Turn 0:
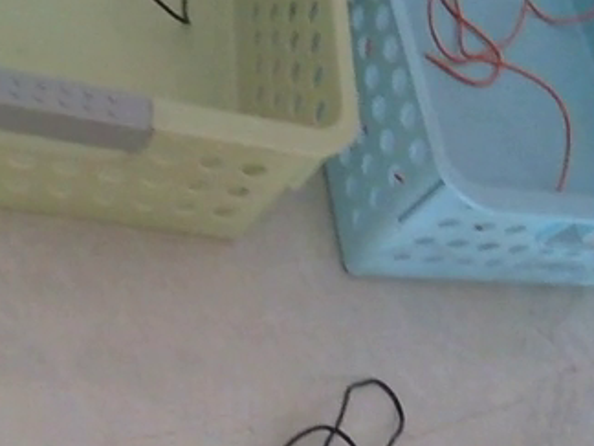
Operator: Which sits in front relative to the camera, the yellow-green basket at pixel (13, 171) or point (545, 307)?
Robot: The yellow-green basket at pixel (13, 171).
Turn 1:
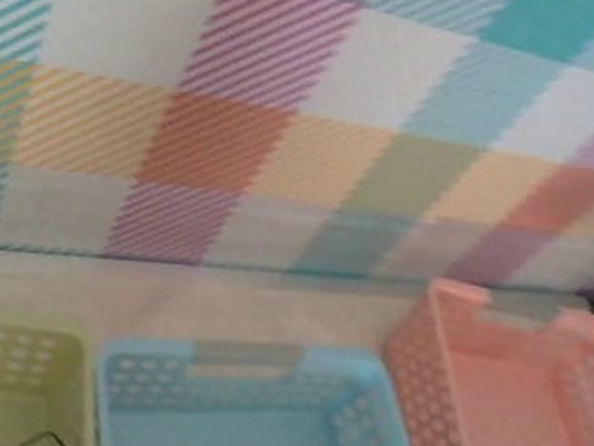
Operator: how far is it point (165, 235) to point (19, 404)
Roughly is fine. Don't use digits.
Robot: Eighteen centimetres.
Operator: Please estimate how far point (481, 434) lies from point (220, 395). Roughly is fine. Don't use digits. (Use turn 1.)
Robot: Twenty-six centimetres.
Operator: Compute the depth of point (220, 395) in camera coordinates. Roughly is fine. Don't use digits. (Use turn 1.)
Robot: Forty-nine centimetres.
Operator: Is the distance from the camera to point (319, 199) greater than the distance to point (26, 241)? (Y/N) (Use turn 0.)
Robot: Y.
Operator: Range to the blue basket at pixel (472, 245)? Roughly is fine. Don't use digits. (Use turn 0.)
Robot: Twenty-eight centimetres.
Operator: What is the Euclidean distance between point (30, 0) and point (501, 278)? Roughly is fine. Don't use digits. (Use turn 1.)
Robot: Fifty-seven centimetres.
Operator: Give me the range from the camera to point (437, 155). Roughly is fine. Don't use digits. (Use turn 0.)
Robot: Twenty-four centimetres.
